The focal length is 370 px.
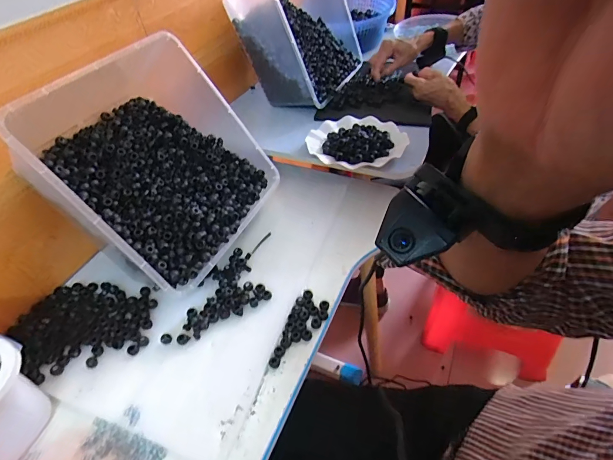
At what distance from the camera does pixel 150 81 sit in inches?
25.72

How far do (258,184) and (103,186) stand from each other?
244 millimetres

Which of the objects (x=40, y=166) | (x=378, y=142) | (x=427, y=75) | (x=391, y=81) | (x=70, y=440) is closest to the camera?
(x=40, y=166)

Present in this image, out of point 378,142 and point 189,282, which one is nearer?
point 189,282

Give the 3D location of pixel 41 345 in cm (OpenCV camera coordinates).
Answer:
(-37.7, 16.4, 52.3)

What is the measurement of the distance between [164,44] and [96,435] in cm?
56.3

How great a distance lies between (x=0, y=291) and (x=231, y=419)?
39.4cm

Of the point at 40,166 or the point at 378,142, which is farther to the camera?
the point at 378,142

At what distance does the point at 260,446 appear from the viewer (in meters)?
0.430

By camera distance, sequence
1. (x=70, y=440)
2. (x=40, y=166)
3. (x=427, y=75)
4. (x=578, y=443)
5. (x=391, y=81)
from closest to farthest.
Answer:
(x=578, y=443)
(x=40, y=166)
(x=70, y=440)
(x=427, y=75)
(x=391, y=81)

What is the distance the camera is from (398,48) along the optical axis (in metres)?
0.840

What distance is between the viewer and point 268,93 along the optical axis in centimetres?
86.8

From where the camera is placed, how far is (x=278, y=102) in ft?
2.829

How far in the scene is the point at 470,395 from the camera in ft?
1.792

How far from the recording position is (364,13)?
3.754 feet

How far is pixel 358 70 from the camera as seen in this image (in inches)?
37.08

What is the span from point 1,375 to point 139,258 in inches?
7.29

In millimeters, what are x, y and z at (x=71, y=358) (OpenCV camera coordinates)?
(-326, 178, 511)

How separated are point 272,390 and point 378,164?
404mm

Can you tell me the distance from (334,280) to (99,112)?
481 mm

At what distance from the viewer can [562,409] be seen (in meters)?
0.380

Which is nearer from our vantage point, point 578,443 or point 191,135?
point 578,443

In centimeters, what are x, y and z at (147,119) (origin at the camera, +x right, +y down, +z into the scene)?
(-27.7, -19.2, 64.0)
